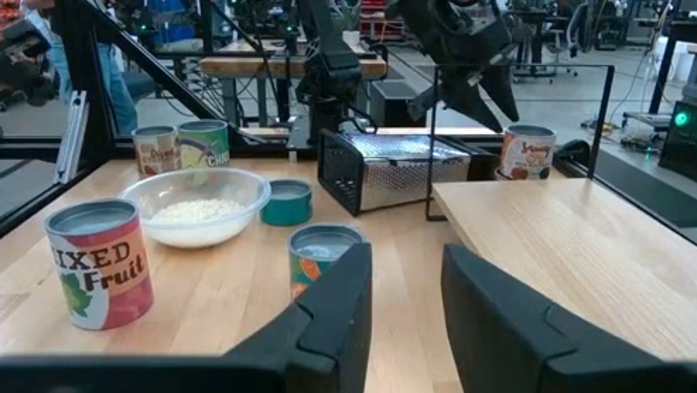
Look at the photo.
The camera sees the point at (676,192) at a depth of 281 centimeters.
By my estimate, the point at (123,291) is 36 centimeters from the camera.
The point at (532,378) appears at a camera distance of 6 centimeters.
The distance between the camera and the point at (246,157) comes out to 76 centimeters.
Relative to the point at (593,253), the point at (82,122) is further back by 31 centimeters.
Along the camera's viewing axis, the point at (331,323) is 7 centimeters out.
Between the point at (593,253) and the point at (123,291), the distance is 38 centimeters.
